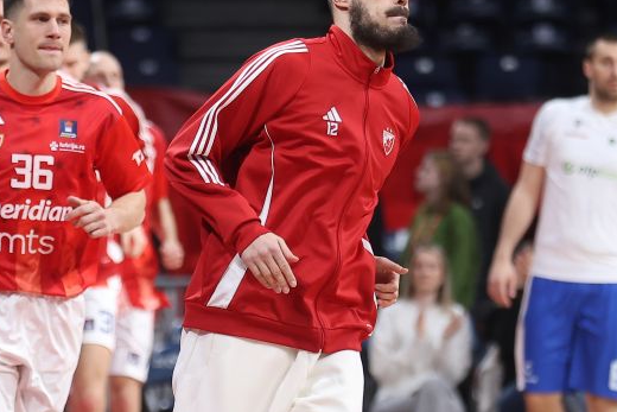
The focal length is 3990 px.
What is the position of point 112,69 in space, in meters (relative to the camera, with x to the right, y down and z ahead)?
(-0.84, -0.59, 17.13)

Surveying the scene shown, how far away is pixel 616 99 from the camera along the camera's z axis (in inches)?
704

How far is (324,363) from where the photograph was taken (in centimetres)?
1014

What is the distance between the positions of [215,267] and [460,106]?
16454mm

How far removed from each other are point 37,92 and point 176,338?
11.3m

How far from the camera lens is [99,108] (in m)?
12.2

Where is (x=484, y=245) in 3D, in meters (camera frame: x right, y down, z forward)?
(1.03, 0.23, 23.37)

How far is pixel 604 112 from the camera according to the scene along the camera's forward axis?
17958 mm

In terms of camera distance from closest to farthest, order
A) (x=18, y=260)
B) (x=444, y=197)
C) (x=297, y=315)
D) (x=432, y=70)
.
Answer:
(x=297, y=315) → (x=18, y=260) → (x=444, y=197) → (x=432, y=70)

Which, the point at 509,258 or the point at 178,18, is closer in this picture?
the point at 509,258

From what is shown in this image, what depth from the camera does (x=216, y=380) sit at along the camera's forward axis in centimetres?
993

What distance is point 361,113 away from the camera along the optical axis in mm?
10179

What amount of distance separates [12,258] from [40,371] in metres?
0.42

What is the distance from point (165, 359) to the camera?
22520 mm

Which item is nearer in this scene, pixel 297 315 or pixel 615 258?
pixel 297 315

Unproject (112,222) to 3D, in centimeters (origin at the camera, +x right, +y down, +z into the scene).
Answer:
(-57, 5, 1164)

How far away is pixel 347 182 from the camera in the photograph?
10096 mm

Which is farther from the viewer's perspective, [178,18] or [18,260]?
[178,18]

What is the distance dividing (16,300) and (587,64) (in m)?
6.50

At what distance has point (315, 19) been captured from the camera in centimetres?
3284

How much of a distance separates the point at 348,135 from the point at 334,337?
511mm

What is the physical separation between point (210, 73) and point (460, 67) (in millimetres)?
2140

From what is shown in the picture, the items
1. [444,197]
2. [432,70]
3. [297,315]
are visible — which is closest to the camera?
[297,315]
